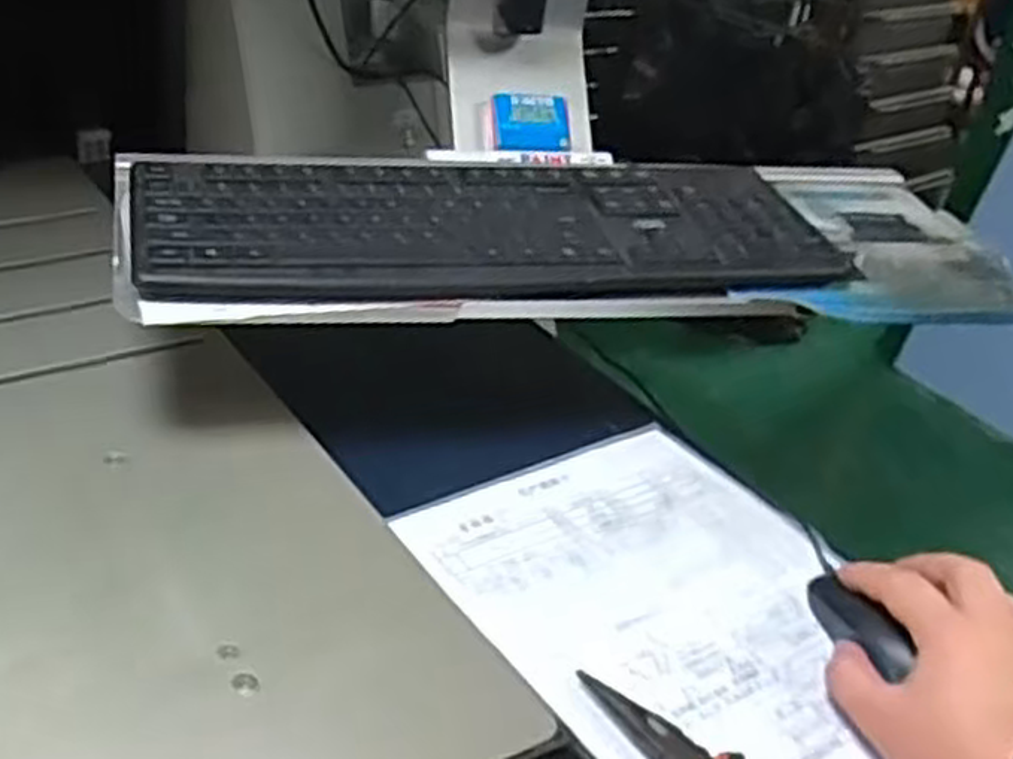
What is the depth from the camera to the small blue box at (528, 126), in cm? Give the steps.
Opposite edges: (484, 122), (570, 122)
Physical size across the view ≈ 6.5 cm
Size in the image = 570 − 484 = 86 px
Focal length ≈ 1070 px
Depth = focal length × physical size ÷ size in the image = 1070 × 6.5 ÷ 86 = 80.9 cm
